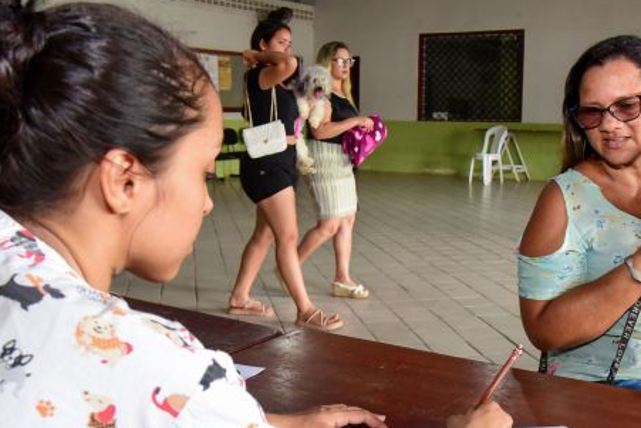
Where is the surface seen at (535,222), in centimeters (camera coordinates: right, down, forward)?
(54, 2, 180)

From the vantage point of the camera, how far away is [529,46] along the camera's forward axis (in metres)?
11.8

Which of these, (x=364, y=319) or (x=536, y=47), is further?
(x=536, y=47)

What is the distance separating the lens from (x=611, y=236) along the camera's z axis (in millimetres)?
1750

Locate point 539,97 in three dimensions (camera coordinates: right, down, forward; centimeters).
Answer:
(356, -189, 1183)

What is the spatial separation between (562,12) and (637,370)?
10.9m

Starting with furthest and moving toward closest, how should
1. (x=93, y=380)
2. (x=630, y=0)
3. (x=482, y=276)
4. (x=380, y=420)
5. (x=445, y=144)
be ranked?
1. (x=445, y=144)
2. (x=630, y=0)
3. (x=482, y=276)
4. (x=380, y=420)
5. (x=93, y=380)

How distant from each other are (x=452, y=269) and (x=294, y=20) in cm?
920

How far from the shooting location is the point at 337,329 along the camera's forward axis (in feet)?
13.9

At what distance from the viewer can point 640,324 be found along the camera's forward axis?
5.57 feet

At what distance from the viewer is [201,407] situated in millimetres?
713

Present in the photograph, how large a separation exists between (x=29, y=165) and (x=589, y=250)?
1.36 m

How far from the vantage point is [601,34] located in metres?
11.1

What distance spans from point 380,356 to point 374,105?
1231 centimetres

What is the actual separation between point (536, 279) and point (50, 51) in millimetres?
1292

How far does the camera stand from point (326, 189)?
4.64m

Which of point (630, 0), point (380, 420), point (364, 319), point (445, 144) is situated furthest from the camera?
point (445, 144)

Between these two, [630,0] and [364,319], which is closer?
[364,319]

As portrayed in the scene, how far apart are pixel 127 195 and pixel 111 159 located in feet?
0.17

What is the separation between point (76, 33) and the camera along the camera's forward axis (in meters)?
0.84

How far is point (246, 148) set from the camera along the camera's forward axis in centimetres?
411

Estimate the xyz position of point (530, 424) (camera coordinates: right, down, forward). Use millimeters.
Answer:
(369, 369, 1253)

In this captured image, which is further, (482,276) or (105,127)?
(482,276)
